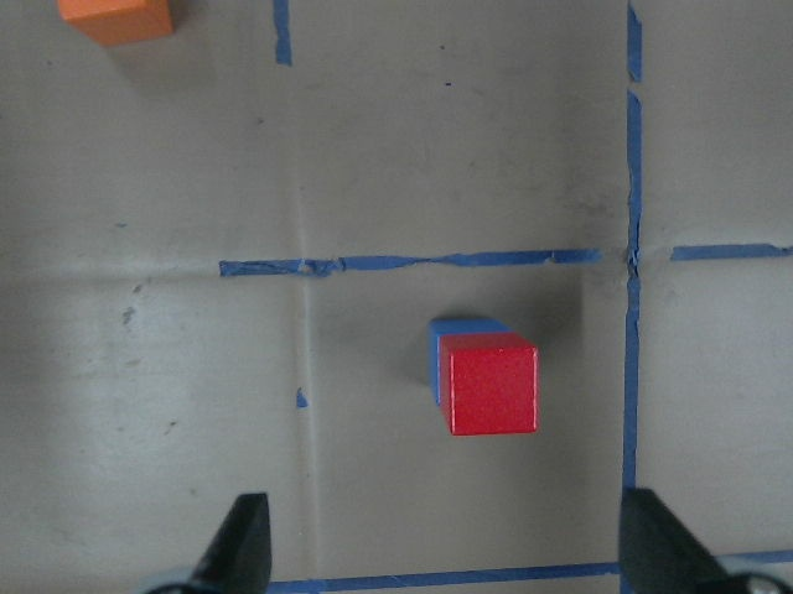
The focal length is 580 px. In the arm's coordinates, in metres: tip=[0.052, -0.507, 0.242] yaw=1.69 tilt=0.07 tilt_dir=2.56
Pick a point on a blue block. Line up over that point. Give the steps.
Blue block: at (480, 324)
Going straight down, the gripper lands at: (400, 359)
Gap right in the picture ≈ 0.053 m
Gap up in the picture ≈ 0.026 m
Picture right, in the arm's axes = (cos(yaw), sin(yaw)) = (cos(1.69), sin(1.69)) = (-0.119, 0.993)
Picture up, in the arm's axes = (-sin(yaw), cos(yaw)) = (-0.993, -0.119)
Move = gap right × picture right + gap up × picture up = 0.053 × (-0.119, 0.993) + 0.026 × (-0.993, -0.119) = (-0.032, 0.050) m
New position = tip + move = (0.052, -0.507) + (-0.032, 0.050) = (0.020, -0.457) m
Distance to move = √((-0.032)² + 0.050²) = 0.059 m
Lined up already (within 0.02 m)? 0.059 ≥ 0.02, so no
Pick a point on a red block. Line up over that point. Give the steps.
Red block: at (488, 370)
Going straight down, the gripper lands at: (400, 359)
Gap right in the picture ≈ 0.043 m
Gap up in the picture ≈ 0.009 m
Picture right, in the arm's axes = (cos(yaw), sin(yaw)) = (cos(1.69), sin(1.69)) = (-0.119, 0.993)
Picture up, in the arm's axes = (-sin(yaw), cos(yaw)) = (-0.993, -0.119)
Move = gap right × picture right + gap up × picture up = 0.043 × (-0.119, 0.993) + 0.009 × (-0.993, -0.119) = (-0.014, 0.042) m
New position = tip + move = (0.052, -0.507) + (-0.014, 0.042) = (0.038, -0.465) m
Distance to move = √((-0.014)² + 0.042²) = 0.044 m
Lined up already (within 0.02 m)? 0.044 ≥ 0.02, so no
